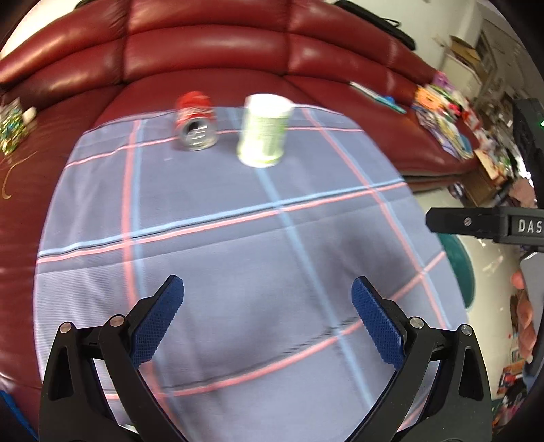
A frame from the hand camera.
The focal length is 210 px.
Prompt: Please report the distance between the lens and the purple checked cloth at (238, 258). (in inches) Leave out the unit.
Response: 7.7

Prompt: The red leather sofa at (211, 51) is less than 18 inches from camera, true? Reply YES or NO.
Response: NO

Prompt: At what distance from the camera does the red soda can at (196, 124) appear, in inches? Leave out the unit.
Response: 9.4

